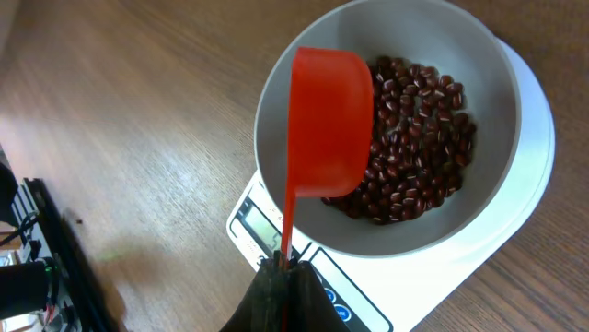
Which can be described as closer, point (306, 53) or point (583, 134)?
point (306, 53)

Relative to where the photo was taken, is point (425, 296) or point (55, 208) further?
point (55, 208)

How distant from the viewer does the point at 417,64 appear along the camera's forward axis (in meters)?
0.164

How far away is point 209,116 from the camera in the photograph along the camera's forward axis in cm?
31.0

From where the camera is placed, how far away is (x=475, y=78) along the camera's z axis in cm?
13.8

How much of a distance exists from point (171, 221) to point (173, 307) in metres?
0.089

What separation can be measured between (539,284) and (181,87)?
0.350 meters

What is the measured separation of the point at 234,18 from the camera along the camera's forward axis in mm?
304

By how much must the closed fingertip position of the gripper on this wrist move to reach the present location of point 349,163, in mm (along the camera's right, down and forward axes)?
(19, -36, 5)

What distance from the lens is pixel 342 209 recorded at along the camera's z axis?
17.5 centimetres

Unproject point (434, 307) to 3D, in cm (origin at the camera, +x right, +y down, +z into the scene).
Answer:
(8.2, 8.2, 17.1)

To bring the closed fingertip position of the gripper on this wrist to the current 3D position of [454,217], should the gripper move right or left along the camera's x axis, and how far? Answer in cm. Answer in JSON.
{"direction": "right", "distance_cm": 7.1}

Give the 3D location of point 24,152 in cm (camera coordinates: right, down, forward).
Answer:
(-49.8, -2.5, 55.1)

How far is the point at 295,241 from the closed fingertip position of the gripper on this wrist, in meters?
0.129

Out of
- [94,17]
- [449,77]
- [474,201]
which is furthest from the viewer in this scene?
[94,17]

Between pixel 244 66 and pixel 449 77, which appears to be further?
pixel 244 66

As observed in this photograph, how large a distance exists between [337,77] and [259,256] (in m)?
0.180

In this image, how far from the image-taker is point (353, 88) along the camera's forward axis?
100mm

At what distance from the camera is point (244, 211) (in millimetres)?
252

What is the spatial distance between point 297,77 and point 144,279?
1.109ft

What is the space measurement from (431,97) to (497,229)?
0.245ft

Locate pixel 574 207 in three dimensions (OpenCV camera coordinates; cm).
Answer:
(15.3, 2.3, 16.1)

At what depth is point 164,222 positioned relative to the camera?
1.087 feet

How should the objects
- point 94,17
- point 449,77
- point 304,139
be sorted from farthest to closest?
point 94,17, point 449,77, point 304,139

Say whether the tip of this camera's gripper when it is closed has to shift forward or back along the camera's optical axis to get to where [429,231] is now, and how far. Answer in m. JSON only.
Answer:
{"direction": "forward", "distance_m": 0.038}

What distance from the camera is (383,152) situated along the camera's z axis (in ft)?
0.550

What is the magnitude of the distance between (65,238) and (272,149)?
438 mm
